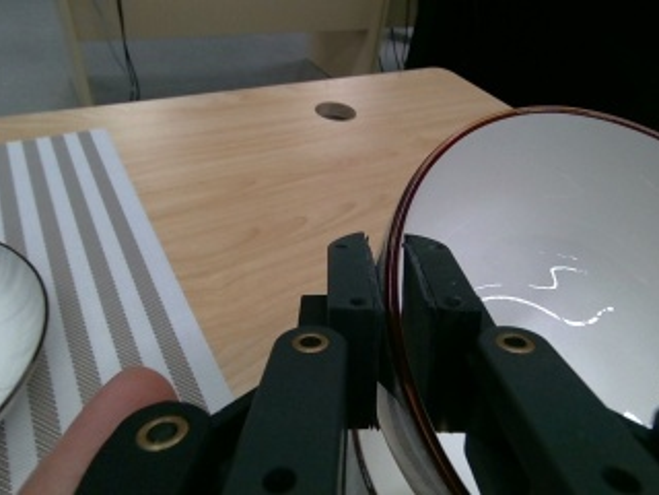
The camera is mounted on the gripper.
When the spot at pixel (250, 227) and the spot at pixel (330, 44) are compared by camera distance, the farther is the spot at pixel (330, 44).
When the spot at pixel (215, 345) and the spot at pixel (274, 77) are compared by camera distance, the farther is the spot at pixel (274, 77).
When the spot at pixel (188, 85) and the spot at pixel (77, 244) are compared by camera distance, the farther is the spot at pixel (188, 85).
